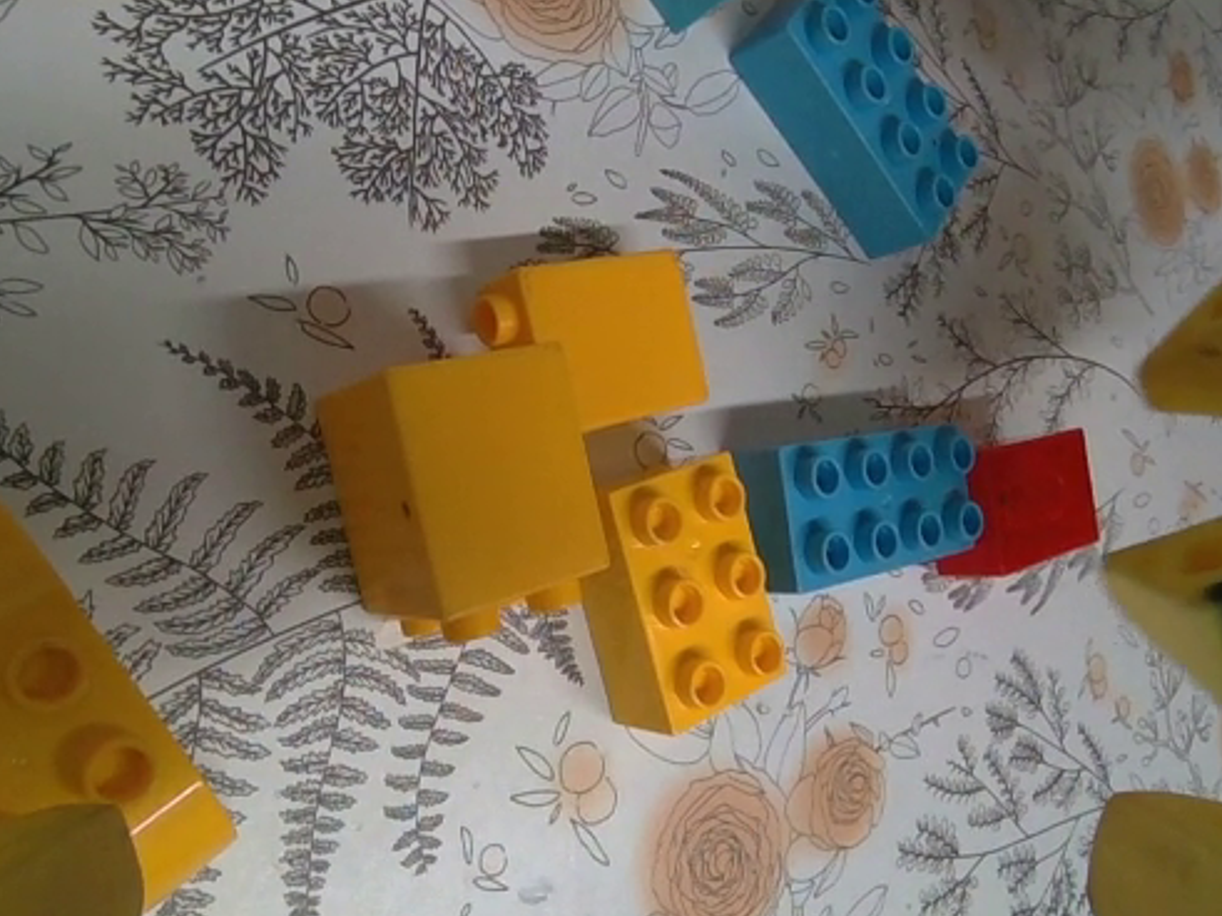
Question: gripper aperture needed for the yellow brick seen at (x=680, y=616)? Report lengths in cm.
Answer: 4 cm

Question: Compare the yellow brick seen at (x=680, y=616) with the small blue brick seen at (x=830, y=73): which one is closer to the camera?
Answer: The yellow brick

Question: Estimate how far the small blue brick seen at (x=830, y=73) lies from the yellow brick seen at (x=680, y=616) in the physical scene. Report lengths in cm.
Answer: 13 cm

